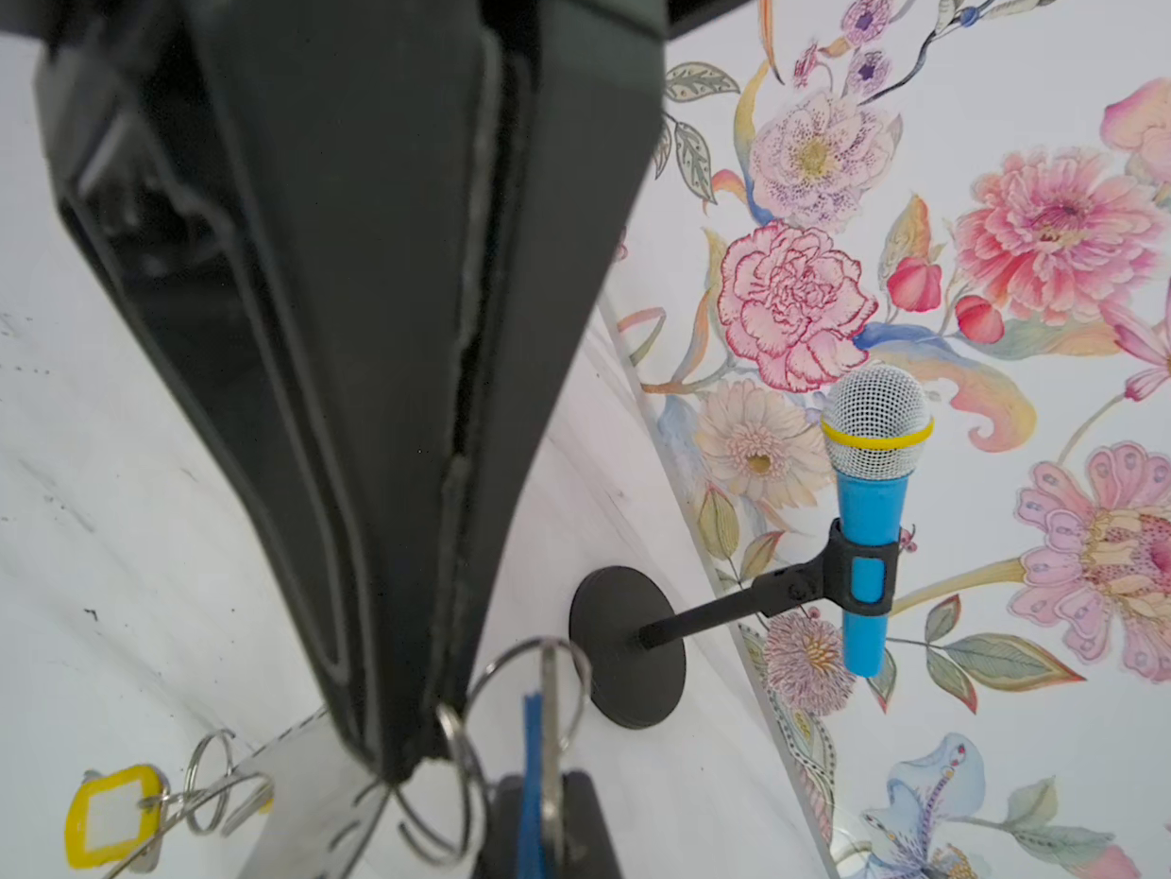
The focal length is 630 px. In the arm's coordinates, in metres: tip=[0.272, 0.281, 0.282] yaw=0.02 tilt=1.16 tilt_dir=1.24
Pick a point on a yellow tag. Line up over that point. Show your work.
Yellow tag: at (110, 817)
Going straight down, the gripper lands at: (145, 858)
Offset right in the image: about -0.016 m
Offset up in the image: about 0.014 m
Image right, in the arm's axes = (cos(yaw), sin(yaw)) = (cos(0.02), sin(0.02)) = (1.000, 0.020)
Image up, in the arm's axes = (-sin(yaw), cos(yaw)) = (-0.020, 1.000)
Move = offset right * image right + offset up * image up = -0.016 * (1.000, 0.020) + 0.014 * (-0.020, 1.000) = (-0.016, 0.014) m
Target = tip + move = (0.272, 0.281) + (-0.016, 0.014) = (0.256, 0.295) m
Length of the move = sqrt((-0.016)^2 + 0.014^2) = 0.021 m
Lined up before the move (within 0.02 m)? 0.021 >= 0.02, so no
